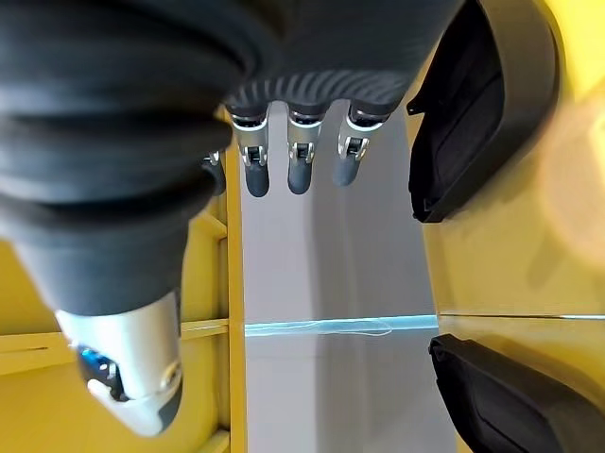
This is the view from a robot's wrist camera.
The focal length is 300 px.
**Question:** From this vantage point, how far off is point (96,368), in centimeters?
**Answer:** approximately 7.7 cm

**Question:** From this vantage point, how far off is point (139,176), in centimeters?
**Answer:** approximately 5.7 cm

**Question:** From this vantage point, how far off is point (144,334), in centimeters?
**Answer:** approximately 7.6 cm

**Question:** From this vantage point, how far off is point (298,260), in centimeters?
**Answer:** approximately 86.0 cm

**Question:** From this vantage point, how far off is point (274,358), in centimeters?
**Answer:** approximately 82.8 cm

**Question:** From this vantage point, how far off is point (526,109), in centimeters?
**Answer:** approximately 18.9 cm

